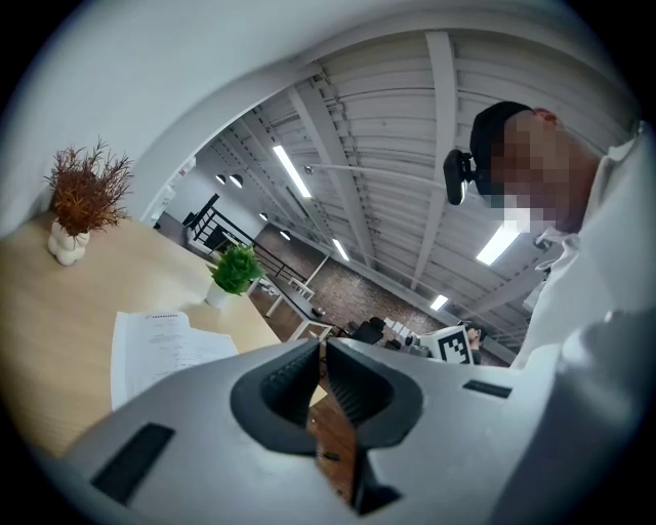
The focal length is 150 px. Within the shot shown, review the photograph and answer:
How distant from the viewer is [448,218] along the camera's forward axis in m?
1.951

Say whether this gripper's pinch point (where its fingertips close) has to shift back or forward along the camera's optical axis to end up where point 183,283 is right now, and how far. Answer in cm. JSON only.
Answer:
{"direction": "forward", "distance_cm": 38.2}

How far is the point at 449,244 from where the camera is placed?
2.317 metres

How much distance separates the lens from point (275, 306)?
276.4 cm

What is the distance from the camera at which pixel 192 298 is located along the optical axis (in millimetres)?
463

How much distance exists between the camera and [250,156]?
4.010 m

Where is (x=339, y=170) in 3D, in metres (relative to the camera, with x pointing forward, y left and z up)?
(2.297, -0.204, 1.481)

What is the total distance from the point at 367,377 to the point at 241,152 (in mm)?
5743

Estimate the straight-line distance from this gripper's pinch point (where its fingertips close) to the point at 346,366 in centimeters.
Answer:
2.9

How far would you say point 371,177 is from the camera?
2345 millimetres

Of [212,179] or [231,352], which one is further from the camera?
[212,179]

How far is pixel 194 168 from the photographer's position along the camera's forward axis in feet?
11.273

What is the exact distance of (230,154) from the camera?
3933mm

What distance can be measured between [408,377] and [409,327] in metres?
4.951

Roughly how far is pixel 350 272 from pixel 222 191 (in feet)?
16.235

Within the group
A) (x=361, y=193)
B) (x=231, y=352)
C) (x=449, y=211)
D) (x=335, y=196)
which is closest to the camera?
(x=231, y=352)

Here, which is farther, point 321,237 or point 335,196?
point 321,237

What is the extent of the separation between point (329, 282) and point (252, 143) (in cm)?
463.1

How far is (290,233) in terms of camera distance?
5154mm

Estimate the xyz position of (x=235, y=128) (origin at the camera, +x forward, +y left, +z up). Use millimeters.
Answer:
(3110, 2545, 3693)

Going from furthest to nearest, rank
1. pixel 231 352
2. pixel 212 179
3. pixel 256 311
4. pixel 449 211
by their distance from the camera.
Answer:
pixel 212 179 → pixel 449 211 → pixel 256 311 → pixel 231 352

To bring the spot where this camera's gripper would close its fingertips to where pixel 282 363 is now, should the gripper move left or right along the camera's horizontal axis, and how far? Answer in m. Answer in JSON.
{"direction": "left", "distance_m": 0.031}

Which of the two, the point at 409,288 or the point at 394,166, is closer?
the point at 394,166

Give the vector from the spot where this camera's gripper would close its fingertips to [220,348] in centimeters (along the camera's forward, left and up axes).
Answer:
(25.7, 32.0, -20.1)

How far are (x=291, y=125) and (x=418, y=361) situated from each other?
3.421m

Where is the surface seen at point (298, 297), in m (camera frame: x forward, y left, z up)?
(2.198, 0.413, -0.528)

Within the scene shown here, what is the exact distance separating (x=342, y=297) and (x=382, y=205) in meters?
2.905
